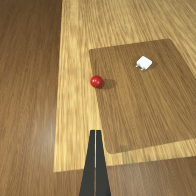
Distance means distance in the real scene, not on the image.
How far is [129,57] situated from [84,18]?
306mm

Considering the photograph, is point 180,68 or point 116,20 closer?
point 180,68

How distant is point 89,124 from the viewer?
307 millimetres

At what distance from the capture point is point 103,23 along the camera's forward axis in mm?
483

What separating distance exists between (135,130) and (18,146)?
1.116m

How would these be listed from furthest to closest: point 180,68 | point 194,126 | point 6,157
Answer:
point 6,157
point 180,68
point 194,126

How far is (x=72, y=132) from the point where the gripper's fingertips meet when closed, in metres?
0.197

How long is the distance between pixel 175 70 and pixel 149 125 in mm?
226

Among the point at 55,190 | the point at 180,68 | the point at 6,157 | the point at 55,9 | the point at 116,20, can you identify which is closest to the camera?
the point at 180,68

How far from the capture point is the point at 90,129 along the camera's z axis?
0.301 m

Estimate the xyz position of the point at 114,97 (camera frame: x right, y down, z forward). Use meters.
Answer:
(0.051, -0.003, 0.336)

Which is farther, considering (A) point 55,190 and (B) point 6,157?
(B) point 6,157

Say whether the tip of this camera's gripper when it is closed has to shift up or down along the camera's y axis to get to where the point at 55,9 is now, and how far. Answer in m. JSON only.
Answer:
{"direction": "up", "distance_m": 1.512}

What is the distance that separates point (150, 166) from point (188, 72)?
84.4 cm

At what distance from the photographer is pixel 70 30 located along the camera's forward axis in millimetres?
467

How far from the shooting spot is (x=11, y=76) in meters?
1.260

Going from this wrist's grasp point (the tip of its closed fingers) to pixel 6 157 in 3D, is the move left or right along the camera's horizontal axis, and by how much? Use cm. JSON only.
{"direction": "left", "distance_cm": 79.3}

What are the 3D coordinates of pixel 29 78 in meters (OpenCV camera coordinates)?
(-0.800, -0.228, 1.242)

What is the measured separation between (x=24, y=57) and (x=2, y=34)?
61.9 centimetres

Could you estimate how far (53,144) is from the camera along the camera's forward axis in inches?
37.73

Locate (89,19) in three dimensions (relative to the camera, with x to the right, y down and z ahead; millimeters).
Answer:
(-40, -369, 496)

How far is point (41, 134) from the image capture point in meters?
0.993

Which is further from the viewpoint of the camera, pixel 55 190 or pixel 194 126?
pixel 55 190

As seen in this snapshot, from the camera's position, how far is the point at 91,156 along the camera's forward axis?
0.092 meters

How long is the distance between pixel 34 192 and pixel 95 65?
1081 mm

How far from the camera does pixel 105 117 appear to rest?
311 mm

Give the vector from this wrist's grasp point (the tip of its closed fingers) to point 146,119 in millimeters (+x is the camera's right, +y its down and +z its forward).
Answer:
(145, 22, 183)
